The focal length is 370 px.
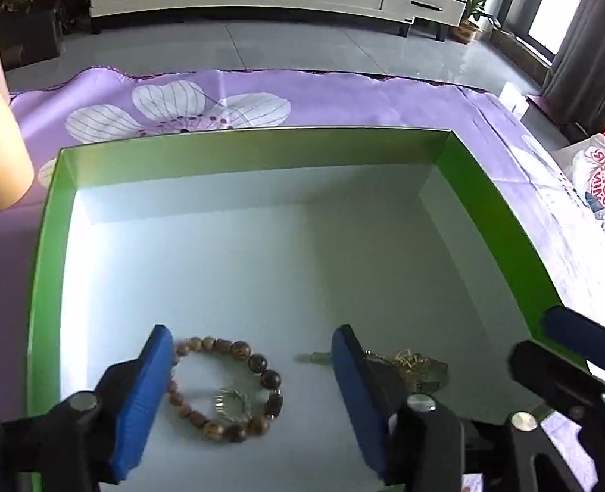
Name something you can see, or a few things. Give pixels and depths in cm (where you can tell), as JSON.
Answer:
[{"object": "brown bead bracelet", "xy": [233, 349]}, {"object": "green box", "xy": [46, 278], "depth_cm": 13.7}, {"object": "small silver ring", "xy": [230, 401]}]

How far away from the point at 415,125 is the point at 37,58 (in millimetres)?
1564

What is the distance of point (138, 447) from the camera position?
7.1cm

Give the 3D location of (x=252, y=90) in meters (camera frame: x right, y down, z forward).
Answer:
(-0.050, -0.168, 0.366)

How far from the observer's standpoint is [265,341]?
8.24 inches

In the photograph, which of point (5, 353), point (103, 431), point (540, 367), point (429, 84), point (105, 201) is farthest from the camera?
point (429, 84)

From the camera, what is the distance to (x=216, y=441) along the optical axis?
0.169 metres

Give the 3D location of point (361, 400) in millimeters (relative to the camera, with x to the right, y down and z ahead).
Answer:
(16, 39, 87)

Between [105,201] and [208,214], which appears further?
[208,214]

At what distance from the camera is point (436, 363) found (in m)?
0.221

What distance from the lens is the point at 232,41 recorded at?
1.373 meters

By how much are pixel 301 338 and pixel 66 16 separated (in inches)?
71.03

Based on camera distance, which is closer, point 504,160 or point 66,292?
point 66,292

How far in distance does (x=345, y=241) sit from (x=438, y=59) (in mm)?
1943

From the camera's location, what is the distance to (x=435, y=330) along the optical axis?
236 millimetres

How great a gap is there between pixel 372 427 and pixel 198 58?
1.466 metres

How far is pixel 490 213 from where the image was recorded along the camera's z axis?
0.766 feet

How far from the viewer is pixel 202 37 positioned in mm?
1362
